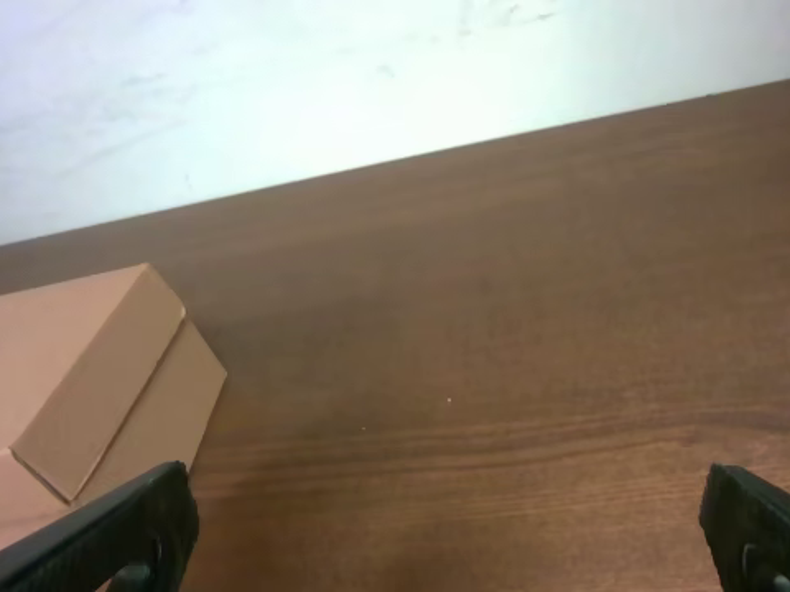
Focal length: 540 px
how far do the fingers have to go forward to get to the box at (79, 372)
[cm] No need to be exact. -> Looks like 14 cm.
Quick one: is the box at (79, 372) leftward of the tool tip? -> yes
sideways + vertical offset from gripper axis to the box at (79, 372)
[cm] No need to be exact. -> It's 18 cm to the left and 7 cm down in the gripper's frame.
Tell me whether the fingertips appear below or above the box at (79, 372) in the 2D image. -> The fingertips appear below the box at (79, 372) in the 2D image.
